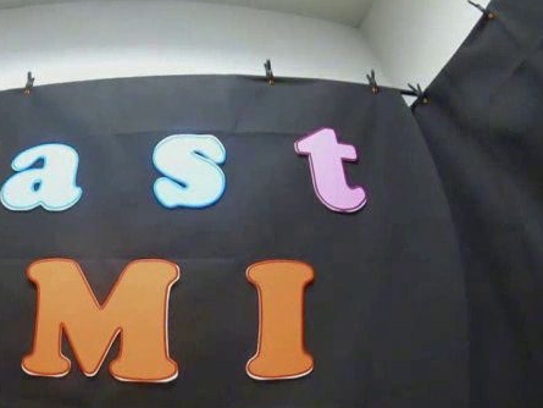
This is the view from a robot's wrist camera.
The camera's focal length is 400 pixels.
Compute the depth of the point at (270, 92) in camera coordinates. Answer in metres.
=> 1.186 m.
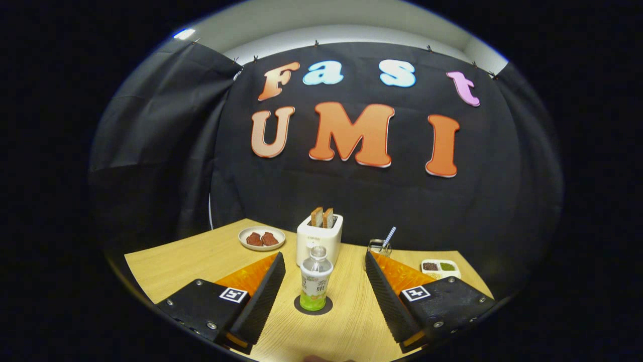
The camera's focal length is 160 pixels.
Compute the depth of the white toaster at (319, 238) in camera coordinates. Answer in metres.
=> 0.413 m.
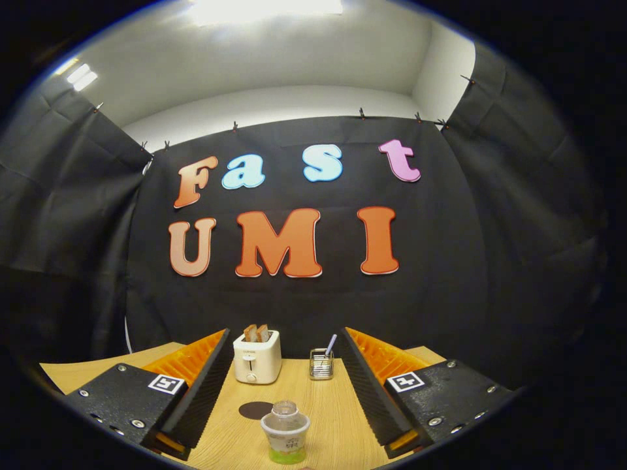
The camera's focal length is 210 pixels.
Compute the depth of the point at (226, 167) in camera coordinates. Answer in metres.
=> 0.969 m.
